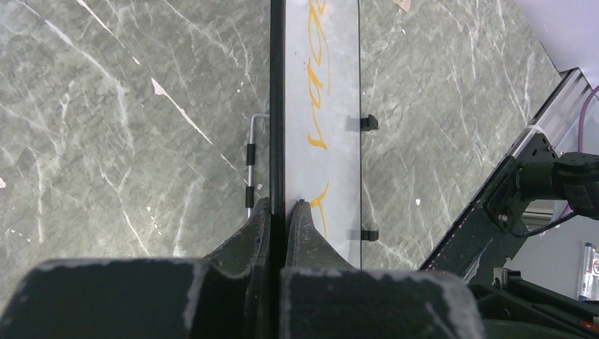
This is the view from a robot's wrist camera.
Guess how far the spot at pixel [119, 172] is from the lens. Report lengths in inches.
~12.9 in
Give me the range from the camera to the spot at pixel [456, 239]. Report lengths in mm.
~480 mm
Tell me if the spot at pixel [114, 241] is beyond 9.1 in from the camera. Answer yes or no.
yes
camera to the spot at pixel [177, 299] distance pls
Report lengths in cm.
~3.4 cm
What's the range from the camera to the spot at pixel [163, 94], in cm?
~34.8 cm
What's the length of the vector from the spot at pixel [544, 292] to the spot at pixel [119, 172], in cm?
~39.4 cm
